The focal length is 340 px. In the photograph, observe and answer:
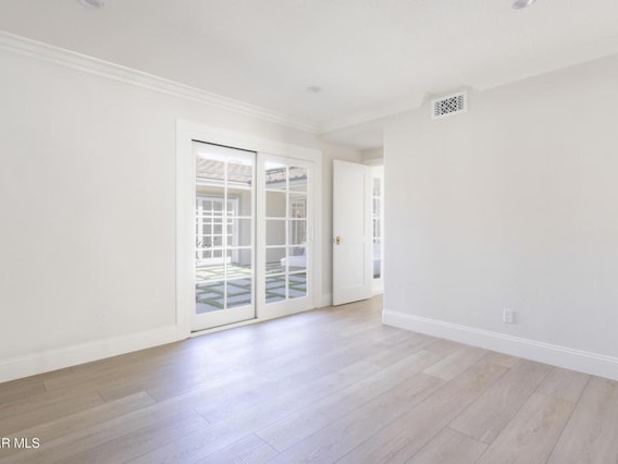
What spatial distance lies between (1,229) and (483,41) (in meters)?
3.84

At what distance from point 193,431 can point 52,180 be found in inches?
87.2

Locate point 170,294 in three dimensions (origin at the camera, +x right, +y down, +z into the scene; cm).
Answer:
(-137, 62, 333)

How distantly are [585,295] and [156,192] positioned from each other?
380cm

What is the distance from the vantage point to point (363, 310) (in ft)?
14.9

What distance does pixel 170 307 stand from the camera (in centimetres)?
333

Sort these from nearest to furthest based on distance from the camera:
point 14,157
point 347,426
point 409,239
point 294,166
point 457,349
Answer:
point 347,426
point 14,157
point 457,349
point 409,239
point 294,166

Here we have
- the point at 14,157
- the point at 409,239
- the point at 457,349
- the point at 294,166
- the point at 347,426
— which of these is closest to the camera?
the point at 347,426

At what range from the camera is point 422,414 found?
2.03 m

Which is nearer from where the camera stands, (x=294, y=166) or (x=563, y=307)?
(x=563, y=307)

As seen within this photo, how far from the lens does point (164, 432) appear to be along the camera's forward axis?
185 cm

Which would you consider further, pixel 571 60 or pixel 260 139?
pixel 260 139

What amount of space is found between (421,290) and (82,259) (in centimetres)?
324

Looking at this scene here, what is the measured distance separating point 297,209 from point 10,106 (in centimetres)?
295

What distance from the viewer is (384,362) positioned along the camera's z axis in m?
2.82

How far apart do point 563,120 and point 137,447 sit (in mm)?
3713

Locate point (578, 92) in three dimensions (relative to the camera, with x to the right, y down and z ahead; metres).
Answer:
(2.15, -1.12, 2.67)

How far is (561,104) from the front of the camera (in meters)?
2.75

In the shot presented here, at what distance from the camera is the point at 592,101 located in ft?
8.56

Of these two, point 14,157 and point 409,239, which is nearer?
point 14,157

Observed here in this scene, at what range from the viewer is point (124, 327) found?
3044 millimetres

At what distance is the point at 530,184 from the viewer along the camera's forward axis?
290 centimetres

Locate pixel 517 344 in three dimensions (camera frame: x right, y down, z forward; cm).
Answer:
(184, 99, 296)
